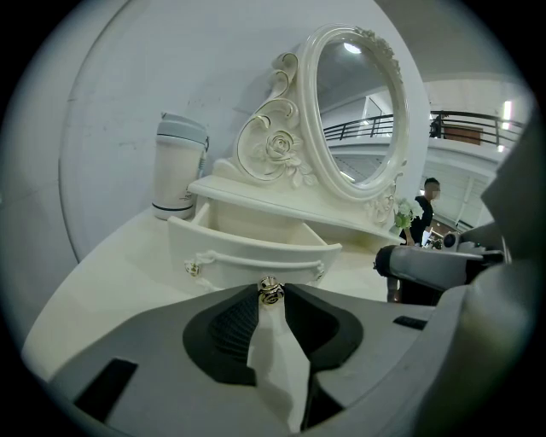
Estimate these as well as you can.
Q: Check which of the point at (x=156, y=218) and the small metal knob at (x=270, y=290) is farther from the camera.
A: point at (x=156, y=218)
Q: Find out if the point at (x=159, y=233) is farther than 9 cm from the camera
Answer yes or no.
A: yes
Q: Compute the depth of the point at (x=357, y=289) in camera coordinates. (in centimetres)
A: 20.6
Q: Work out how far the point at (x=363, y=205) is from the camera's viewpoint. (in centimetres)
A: 40.9
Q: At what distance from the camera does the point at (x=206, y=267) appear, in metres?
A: 0.105
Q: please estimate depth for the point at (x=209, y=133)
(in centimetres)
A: 25.0
